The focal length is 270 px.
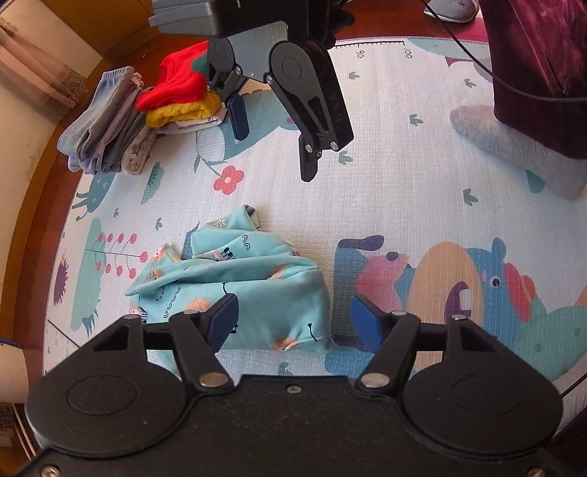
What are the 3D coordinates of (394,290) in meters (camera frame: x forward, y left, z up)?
(0.321, -0.124, -0.067)

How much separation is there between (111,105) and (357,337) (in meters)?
0.664

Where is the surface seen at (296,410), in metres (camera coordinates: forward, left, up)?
(0.051, 0.000, -0.038)

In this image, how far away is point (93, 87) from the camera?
3.712 feet

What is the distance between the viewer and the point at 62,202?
77.7cm

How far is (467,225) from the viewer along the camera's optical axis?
0.310 m

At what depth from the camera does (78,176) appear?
0.775m

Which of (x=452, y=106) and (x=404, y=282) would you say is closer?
(x=404, y=282)

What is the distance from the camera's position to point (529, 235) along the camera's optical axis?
27.1 centimetres

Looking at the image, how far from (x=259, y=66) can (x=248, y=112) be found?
1.197 ft

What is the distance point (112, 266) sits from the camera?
52.1 centimetres

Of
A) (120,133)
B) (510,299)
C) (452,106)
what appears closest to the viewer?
(510,299)

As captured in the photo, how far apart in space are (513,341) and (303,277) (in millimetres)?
283

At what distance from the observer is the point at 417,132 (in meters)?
0.377

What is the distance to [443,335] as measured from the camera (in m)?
0.080

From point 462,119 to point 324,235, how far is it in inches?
11.26

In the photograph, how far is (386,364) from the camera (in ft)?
0.220

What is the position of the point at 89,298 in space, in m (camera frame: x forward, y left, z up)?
(0.524, 0.510, -0.155)

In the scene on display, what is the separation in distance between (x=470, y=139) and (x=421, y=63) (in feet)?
0.681

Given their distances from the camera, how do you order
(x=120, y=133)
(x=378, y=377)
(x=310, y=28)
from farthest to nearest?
1. (x=120, y=133)
2. (x=310, y=28)
3. (x=378, y=377)

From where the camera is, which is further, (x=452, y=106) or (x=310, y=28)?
(x=452, y=106)

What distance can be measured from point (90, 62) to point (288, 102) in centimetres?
187.9

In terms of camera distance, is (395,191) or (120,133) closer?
(395,191)
